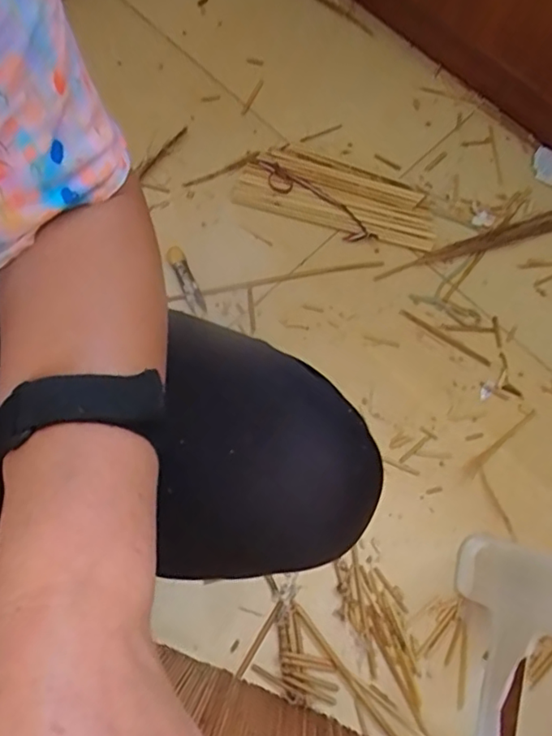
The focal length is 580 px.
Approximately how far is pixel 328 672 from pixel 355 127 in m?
0.663

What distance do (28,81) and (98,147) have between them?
4.7 centimetres

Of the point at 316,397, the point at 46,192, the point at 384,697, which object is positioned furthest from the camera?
the point at 384,697

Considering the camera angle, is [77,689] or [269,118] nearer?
[77,689]

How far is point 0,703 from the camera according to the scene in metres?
0.173

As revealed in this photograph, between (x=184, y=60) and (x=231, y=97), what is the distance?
0.093m

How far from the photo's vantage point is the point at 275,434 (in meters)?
0.288

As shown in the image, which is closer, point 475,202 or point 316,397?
point 316,397

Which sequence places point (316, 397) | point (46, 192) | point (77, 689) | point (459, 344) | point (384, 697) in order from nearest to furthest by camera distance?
point (77, 689) < point (46, 192) < point (316, 397) < point (384, 697) < point (459, 344)

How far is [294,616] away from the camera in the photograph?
0.646 meters

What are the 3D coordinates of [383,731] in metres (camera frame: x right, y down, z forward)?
(0.113, 0.382, 0.615)

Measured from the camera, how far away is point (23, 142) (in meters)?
0.244

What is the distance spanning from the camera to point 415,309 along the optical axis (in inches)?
29.08

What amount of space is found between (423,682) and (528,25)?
67.9 centimetres

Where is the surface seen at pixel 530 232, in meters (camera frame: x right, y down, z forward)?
(0.342, -0.182, 0.786)

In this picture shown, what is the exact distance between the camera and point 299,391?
326mm

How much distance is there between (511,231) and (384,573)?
463 millimetres

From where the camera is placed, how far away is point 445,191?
0.763m

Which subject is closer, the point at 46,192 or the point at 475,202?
the point at 46,192

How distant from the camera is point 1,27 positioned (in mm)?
217

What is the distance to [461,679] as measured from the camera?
64.3 cm

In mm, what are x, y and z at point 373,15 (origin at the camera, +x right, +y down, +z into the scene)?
(130, -468, 776)

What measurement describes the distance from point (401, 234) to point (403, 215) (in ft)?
0.076
